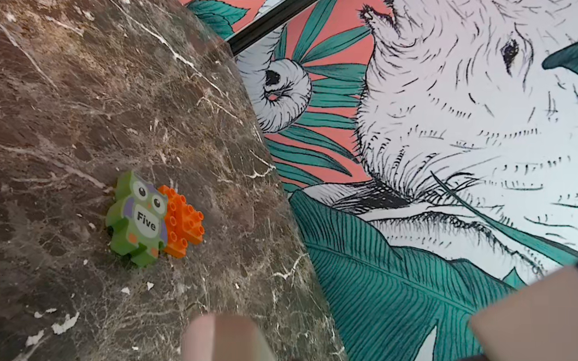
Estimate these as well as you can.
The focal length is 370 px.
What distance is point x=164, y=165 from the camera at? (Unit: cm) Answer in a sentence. In this image, the depth of point x=164, y=165 is roughly 39.5 cm.
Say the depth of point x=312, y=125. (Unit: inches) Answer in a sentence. The camera sees point x=312, y=125 at a depth of 32.6 in.
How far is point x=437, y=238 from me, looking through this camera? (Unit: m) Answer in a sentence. Point x=437, y=238 has a depth from the camera of 0.739 m.
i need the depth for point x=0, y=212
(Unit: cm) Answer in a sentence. The camera sees point x=0, y=212 at a depth of 20.7 cm.
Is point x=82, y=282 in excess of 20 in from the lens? No.
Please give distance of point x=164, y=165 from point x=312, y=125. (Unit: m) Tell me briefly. Straight-line distance, point x=164, y=165 to point x=312, y=125: 0.483 m.
